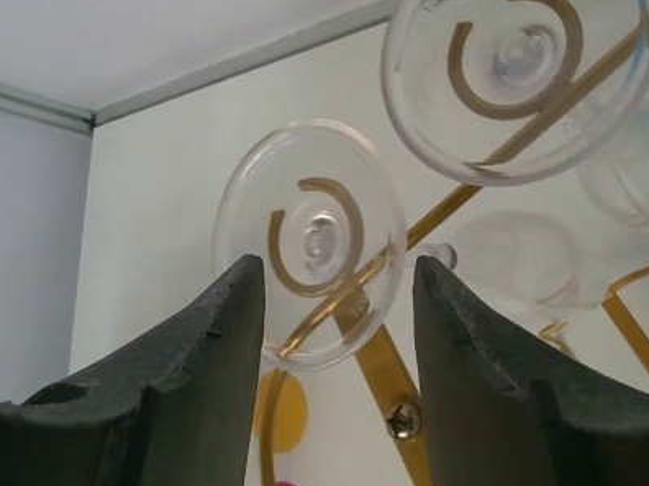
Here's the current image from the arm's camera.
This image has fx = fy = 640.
which is deeper the spot at column 187, row 238 or the spot at column 481, row 105

The spot at column 187, row 238.

what depth is the spot at column 359, row 38 at

About 62.7 cm.

How long would a straight line from the spot at column 359, row 38 to the spot at column 131, row 48 be?

About 28.5 cm.

If I'm looking through this camera, how far away is the spot at column 131, row 48?

About 73.9 cm.

Can you tell how far the spot at column 503, row 99 is from the camera?

About 15.2 cm.

Next, the distance between the spot at column 187, row 238 and the spot at column 507, row 66.

About 63.7 cm.

Could you estimate how far the spot at column 359, row 426 is from the camera?

About 56.8 cm.

How much is the distance from the spot at column 503, row 99 to the spot at column 481, row 105?

About 0.6 cm.

